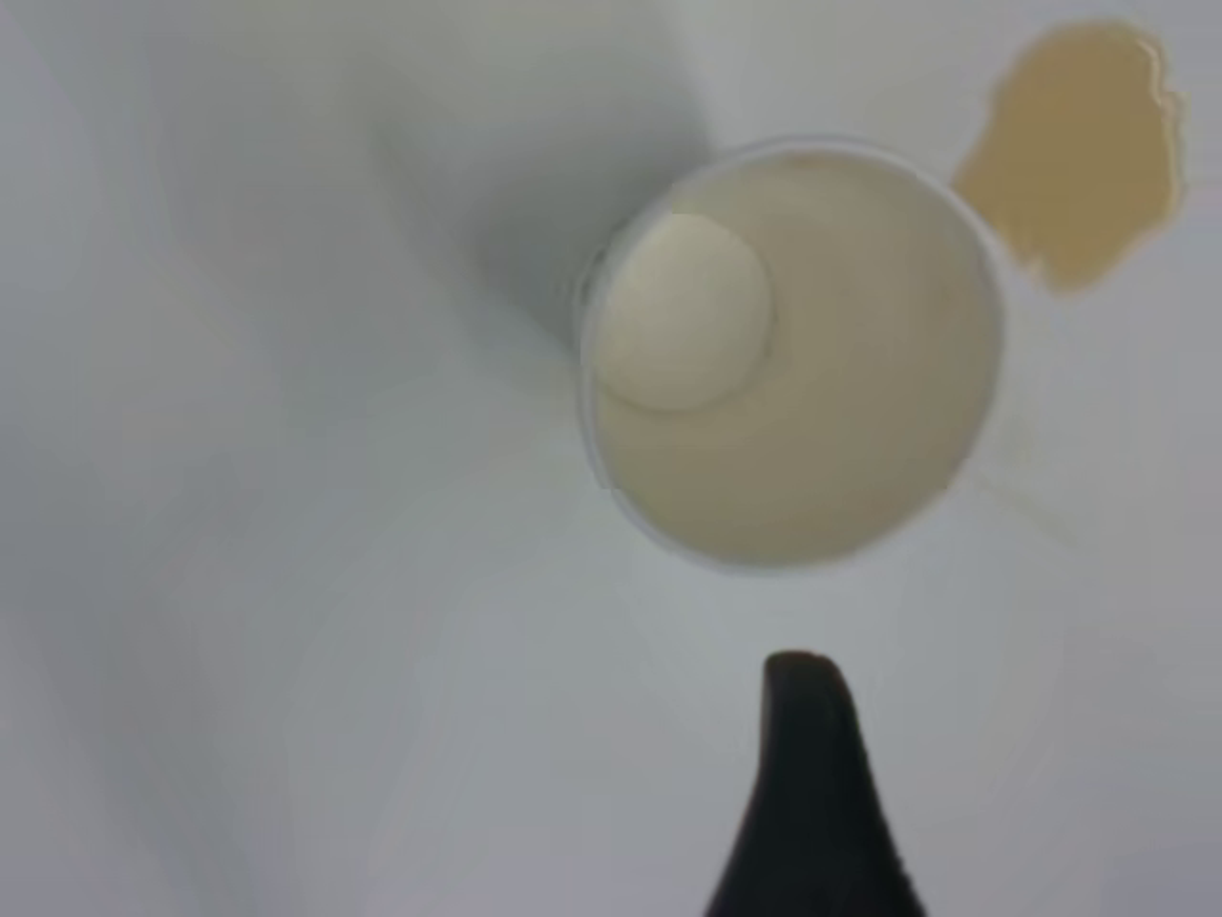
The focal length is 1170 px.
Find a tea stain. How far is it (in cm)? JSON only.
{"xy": [1074, 149], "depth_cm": 36.5}
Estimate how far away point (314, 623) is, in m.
0.358
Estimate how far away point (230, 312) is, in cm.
33.2
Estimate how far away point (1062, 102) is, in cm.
36.1
